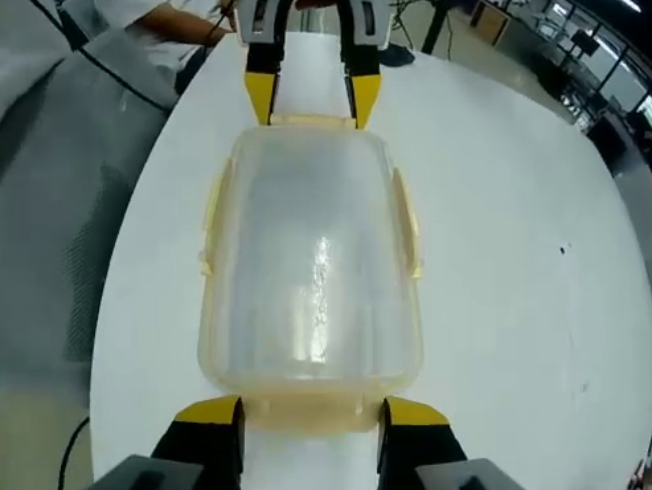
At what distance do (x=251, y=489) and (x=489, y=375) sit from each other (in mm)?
250

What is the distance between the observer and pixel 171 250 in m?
0.239

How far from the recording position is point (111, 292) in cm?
21.1

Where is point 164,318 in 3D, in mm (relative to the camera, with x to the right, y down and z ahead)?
(-143, 64, 211)

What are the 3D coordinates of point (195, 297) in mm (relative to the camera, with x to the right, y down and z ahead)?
(-115, 45, 224)

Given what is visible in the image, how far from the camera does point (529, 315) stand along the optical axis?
263mm

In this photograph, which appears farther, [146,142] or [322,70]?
[322,70]

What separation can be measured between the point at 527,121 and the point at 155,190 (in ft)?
2.402

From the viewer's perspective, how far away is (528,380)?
0.228 meters

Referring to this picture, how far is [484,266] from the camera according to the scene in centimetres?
28.1

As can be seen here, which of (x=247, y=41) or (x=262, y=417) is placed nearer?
(x=262, y=417)

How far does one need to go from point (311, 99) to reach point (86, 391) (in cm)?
45.3

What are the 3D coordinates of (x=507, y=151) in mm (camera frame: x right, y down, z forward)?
(317, -166, 393)

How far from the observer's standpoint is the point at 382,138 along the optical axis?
343 millimetres

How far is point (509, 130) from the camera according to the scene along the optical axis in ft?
1.416

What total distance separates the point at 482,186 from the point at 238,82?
388 mm

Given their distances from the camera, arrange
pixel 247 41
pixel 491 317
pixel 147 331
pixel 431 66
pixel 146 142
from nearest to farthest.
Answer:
pixel 247 41, pixel 147 331, pixel 491 317, pixel 146 142, pixel 431 66

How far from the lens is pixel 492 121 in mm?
430

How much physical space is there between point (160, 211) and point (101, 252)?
0.316 feet

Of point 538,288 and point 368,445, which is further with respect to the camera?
point 538,288

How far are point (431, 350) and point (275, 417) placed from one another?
17.8 cm

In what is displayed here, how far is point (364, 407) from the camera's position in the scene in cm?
10.7

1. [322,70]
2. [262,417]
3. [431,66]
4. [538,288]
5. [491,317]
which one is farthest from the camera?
[431,66]
